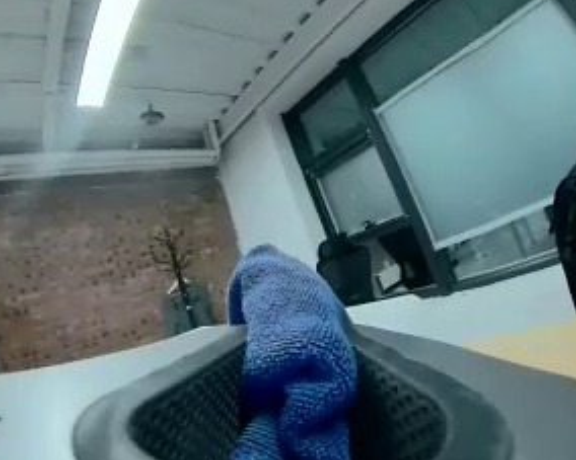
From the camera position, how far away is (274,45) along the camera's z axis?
2.51 meters

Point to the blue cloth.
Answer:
(295, 442)

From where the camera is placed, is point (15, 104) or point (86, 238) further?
point (86, 238)

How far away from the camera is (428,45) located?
6.945ft

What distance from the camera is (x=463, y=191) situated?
2.15 m

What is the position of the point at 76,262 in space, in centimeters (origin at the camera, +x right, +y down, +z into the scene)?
(-200.1, 36.1, 263.0)

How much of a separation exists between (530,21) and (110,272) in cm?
411.4

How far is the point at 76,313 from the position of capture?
2525 mm

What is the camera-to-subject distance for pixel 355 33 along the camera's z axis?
222.7 centimetres

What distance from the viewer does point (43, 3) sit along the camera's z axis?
127.7cm

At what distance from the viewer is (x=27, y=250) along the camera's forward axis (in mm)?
2375

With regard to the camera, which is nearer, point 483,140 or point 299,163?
point 483,140

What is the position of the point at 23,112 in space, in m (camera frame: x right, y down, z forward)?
(-2.352, -0.944, 2.094)

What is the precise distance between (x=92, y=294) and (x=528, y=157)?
149.24 inches

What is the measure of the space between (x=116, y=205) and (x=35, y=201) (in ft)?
2.67

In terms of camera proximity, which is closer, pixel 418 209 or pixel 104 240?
pixel 418 209

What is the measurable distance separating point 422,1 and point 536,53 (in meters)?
1.01

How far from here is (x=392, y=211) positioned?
8.604 feet
